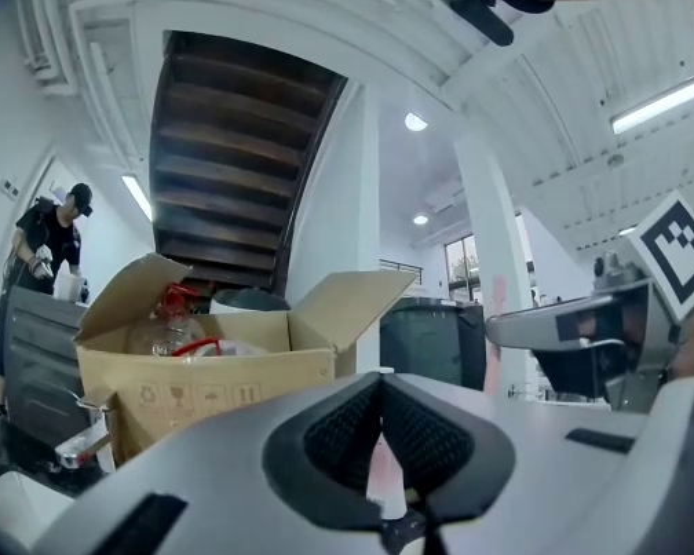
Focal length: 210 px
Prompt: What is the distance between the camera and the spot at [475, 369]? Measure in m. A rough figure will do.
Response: 1.10 m

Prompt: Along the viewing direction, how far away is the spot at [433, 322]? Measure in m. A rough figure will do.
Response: 0.95 m

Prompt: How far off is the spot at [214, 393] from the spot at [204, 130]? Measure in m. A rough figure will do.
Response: 1.78 m

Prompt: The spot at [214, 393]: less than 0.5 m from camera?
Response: yes

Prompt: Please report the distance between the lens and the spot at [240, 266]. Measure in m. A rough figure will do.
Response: 2.10 m

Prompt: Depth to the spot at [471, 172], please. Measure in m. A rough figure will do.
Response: 1.22 m

